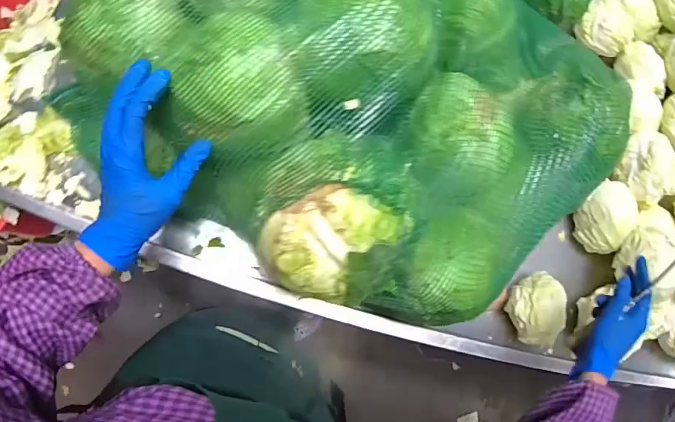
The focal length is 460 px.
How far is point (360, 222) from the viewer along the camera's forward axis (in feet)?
1.238

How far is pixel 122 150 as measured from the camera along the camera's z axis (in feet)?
1.162

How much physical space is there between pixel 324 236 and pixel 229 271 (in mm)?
255

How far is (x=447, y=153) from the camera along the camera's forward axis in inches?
16.66

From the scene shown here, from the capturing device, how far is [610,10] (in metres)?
0.683

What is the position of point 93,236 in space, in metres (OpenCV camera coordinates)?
(-0.213, 0.025, 0.361)

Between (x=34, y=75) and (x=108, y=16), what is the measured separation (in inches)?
13.13

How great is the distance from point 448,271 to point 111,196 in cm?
32.6

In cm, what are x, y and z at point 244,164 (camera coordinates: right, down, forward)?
(-10.5, -5.2, 50.7)

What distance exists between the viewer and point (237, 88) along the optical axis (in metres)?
0.377

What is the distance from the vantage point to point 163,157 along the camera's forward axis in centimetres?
46.5

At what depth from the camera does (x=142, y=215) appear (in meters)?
0.365

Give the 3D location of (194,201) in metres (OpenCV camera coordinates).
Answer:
(-0.176, -0.011, 0.545)

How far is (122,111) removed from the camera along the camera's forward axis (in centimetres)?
35.3

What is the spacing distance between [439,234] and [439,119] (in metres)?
0.113

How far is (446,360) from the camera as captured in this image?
1458 mm
